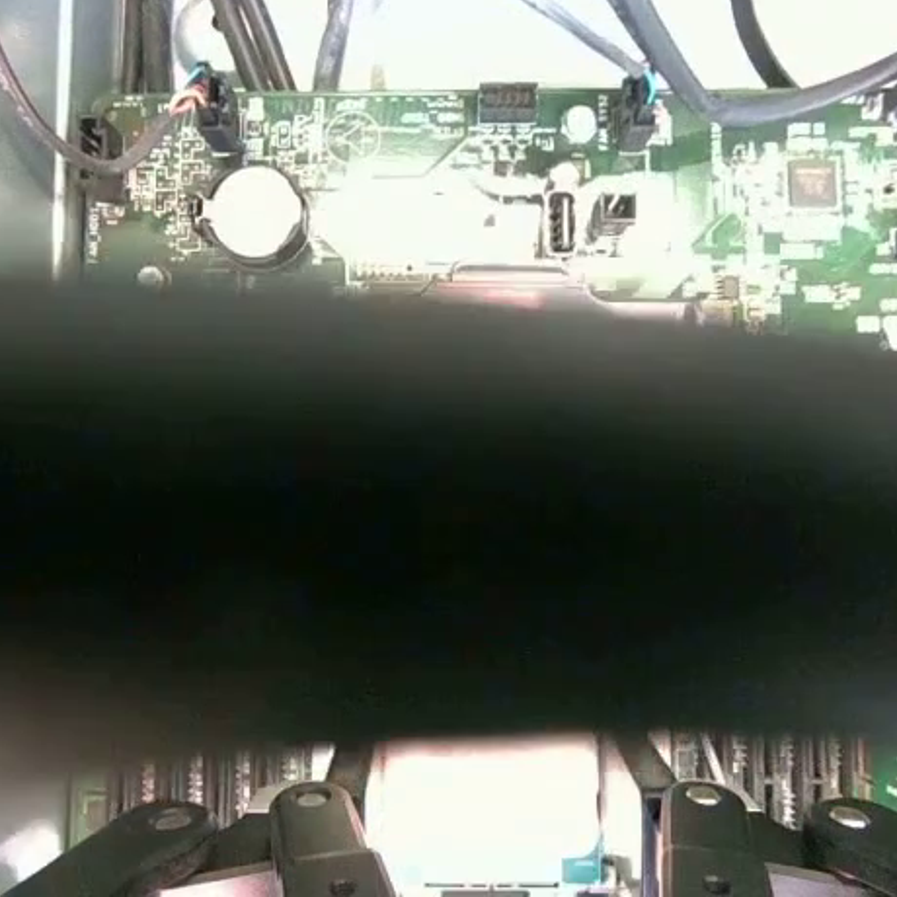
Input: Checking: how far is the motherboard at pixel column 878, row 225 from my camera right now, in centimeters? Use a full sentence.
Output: From the lens, the motherboard at pixel column 878, row 225 is about 17.0 cm away.
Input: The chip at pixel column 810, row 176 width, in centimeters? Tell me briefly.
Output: The chip at pixel column 810, row 176 measures 1.1 cm across.
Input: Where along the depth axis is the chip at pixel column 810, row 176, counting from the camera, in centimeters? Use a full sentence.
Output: Seen from the camera, the chip at pixel column 810, row 176 lies at a depth of 17.1 cm.
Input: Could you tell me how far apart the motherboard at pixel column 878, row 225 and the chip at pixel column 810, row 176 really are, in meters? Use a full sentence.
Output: The motherboard at pixel column 878, row 225 and the chip at pixel column 810, row 176 are 0.018 m apart.
